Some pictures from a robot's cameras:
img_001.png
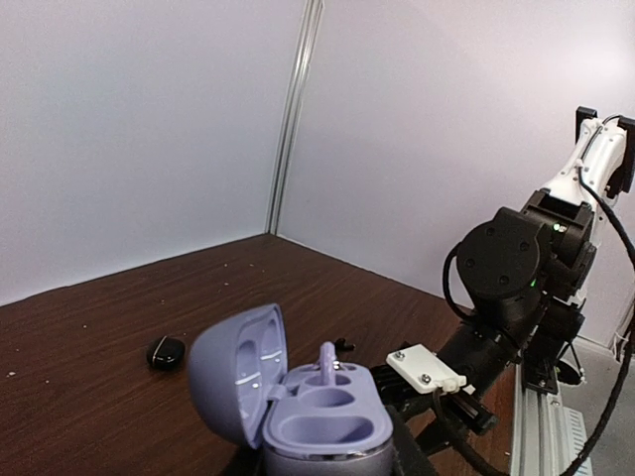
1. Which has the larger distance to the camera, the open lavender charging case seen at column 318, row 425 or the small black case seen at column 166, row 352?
small black case
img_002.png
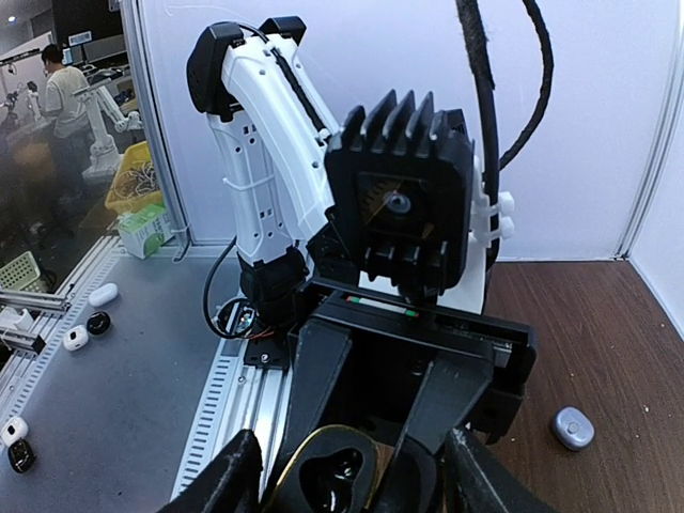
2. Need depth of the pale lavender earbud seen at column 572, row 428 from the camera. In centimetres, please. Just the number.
36.0
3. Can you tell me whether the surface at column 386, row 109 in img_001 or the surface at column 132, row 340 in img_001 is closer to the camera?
surface at column 132, row 340 in img_001
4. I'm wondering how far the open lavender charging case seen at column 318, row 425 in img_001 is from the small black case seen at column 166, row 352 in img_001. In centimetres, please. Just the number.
37.2
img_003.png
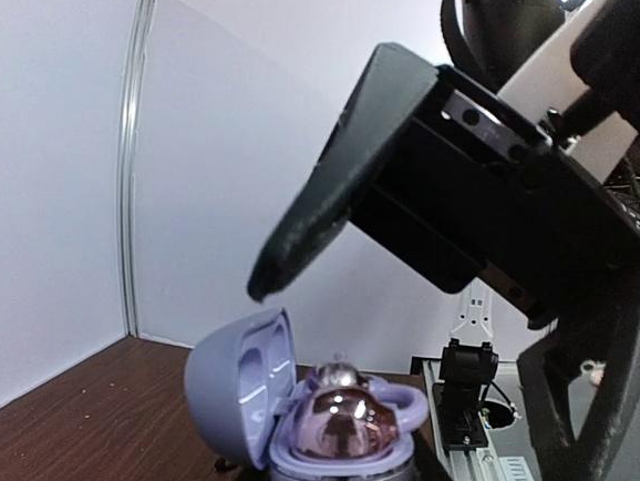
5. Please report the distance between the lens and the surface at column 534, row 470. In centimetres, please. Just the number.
38.0
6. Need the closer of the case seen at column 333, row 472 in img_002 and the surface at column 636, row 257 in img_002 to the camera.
case seen at column 333, row 472 in img_002
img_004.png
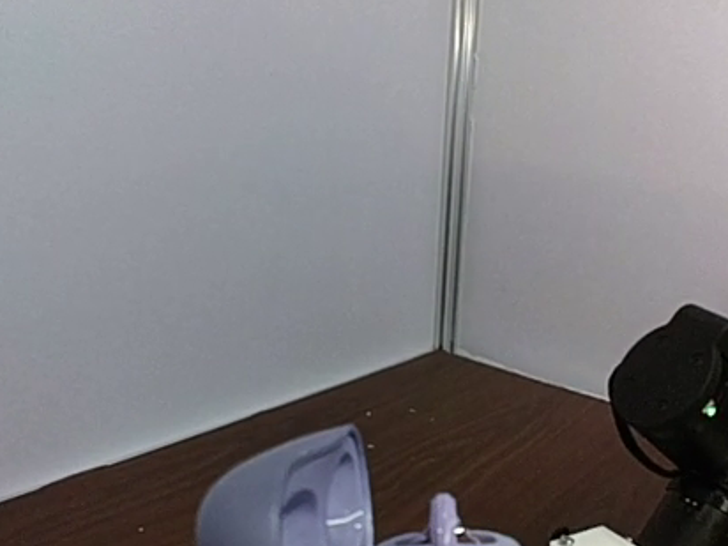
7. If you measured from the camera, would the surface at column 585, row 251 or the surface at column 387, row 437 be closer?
surface at column 387, row 437
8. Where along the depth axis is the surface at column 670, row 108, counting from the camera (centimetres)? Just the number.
73.7
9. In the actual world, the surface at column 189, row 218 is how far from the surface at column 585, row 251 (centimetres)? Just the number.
57.4
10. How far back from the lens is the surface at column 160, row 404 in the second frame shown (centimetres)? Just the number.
43.9
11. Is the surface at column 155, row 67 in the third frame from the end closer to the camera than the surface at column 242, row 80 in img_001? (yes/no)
Yes.
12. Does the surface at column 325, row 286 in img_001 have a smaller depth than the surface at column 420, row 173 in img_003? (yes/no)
No.
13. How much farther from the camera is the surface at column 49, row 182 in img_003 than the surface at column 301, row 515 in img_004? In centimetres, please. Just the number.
53.3
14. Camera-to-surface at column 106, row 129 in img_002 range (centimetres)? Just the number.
103.0
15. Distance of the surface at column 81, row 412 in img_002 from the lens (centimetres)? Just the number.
41.2
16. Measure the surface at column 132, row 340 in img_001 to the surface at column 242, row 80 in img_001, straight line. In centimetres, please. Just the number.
63.3
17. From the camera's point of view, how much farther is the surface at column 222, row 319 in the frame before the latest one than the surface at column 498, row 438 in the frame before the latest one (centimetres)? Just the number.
36.9
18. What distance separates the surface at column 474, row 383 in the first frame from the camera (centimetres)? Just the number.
22.8
